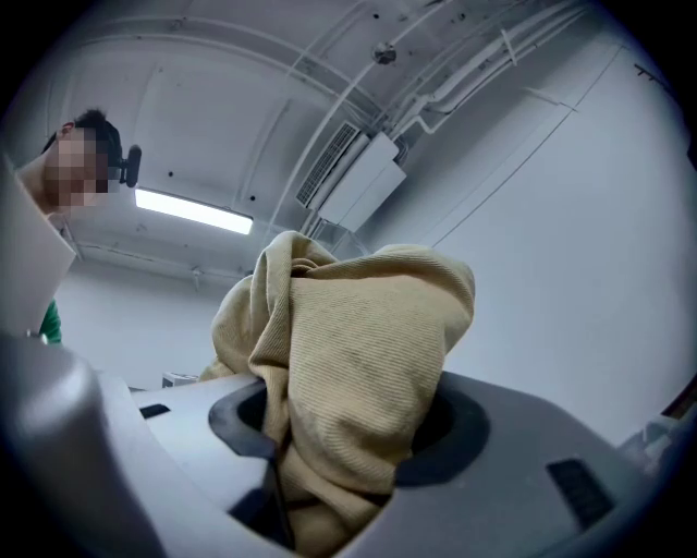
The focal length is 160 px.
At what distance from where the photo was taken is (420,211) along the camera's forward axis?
4.794 ft

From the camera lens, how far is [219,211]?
119.2 centimetres

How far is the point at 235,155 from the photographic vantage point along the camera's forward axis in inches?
49.93

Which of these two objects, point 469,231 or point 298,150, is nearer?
point 469,231

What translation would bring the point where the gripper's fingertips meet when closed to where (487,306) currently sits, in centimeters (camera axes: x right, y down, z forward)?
(96.5, 11.1, 81.4)

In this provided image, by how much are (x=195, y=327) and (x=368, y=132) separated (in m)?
2.949

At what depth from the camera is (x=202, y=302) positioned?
1.830 m

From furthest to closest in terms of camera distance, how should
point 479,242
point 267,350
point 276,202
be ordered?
1. point 276,202
2. point 479,242
3. point 267,350

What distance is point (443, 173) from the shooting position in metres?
1.301

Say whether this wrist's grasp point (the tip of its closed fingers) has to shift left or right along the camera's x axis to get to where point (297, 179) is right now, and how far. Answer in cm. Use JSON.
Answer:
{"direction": "left", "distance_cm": 56.4}

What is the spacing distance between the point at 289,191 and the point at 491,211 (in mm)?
2046

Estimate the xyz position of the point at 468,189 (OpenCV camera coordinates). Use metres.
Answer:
(1.040, -0.799, 1.107)

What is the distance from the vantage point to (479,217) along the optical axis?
3.375 ft

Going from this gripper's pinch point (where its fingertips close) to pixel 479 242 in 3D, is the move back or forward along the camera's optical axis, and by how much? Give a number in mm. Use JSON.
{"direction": "forward", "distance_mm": 912}

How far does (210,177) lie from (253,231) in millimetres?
841

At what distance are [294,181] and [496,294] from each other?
2203mm

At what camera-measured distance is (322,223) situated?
2.009 meters

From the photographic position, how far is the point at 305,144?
1445 millimetres

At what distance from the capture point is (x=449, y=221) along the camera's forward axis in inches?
48.40

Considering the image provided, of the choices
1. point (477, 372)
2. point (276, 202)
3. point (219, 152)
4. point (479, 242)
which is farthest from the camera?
point (276, 202)

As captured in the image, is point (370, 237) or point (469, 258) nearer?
point (469, 258)

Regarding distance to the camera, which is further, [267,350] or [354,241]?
[354,241]

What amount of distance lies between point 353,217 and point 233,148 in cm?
148.6

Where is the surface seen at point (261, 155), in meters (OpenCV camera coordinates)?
(-0.906, -1.358, 1.384)

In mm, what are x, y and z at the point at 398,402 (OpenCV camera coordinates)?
(21, 48, 56)

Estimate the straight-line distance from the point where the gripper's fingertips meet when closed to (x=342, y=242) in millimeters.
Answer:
2217

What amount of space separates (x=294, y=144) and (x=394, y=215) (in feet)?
4.407
